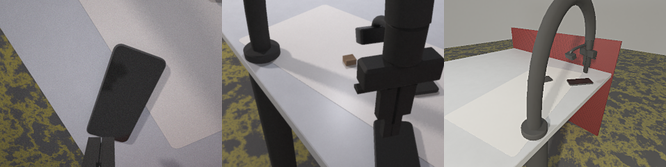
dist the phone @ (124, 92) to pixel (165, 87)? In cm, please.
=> approx 5.9 cm
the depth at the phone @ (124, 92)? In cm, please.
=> 17.1 cm, roughly.
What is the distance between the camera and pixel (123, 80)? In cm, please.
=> I'd estimate 16.4 cm.
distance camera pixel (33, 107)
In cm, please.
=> Roughly 90.3 cm.
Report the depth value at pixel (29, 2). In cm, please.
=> It's roughly 13.9 cm from the lens.
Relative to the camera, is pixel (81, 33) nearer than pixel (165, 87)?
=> yes
